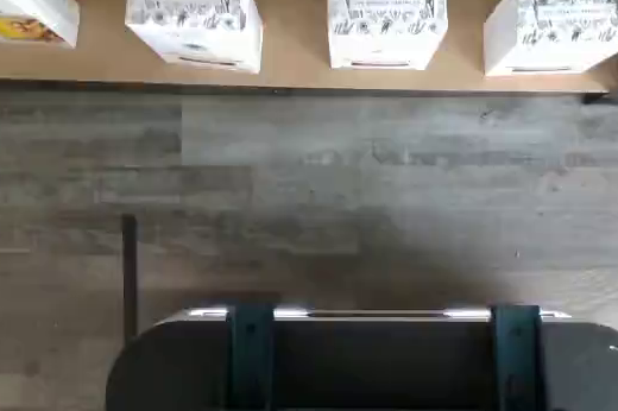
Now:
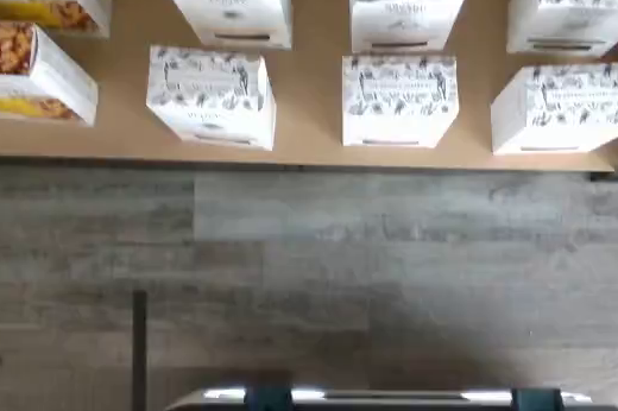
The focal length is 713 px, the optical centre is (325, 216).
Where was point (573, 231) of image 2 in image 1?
[565, 154]
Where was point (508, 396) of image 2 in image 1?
[486, 312]
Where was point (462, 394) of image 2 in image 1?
[444, 312]
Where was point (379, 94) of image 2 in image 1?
[365, 11]
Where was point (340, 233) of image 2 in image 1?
[329, 157]
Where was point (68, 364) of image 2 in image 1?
[60, 287]
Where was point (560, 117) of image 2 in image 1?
[551, 34]
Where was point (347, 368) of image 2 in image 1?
[336, 292]
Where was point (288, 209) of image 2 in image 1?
[276, 134]
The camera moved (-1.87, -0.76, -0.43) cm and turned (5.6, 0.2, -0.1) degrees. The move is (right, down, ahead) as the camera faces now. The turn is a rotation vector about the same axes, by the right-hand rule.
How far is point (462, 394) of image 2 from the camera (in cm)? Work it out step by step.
Same point in image 1: (444, 312)
Lens distortion: small
With the camera's turn undone = (444, 312) rotated by (-5.6, -0.2, 0.1) degrees = (443, 384)
Shift in x = 443 − 462 = -19 px
Pixels from centre = 443 − 325 = 118 px
Depth = (focal length × move right − pixels from centre × move ahead) ÷ shift = (713 × (-1.87) − 118 × (-0.43)) ÷ (-19) = (-1333.31 − (-50.74)) ÷ (-19) = -1282.57 ÷ (-19) = 67.5 cm
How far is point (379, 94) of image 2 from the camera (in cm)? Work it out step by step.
Same point in image 1: (365, 11)
Lens distortion: small
With the camera's turn undone = (365, 11) rotated by (-5.6, -0.2, 0.1) degrees = (362, 85)
Shift in x = 362 − 379 = -17 px
Pixels from centre = 362 − 325 = 37 px
Depth = (focal length × move right − pixels from centre × move ahead) ÷ shift = (713 × (-1.87) − 37 × (-0.43)) ÷ (-17) = (-1333.31 − (-15.91)) ÷ (-17) = -1317.4 ÷ (-17) = 77.5 cm
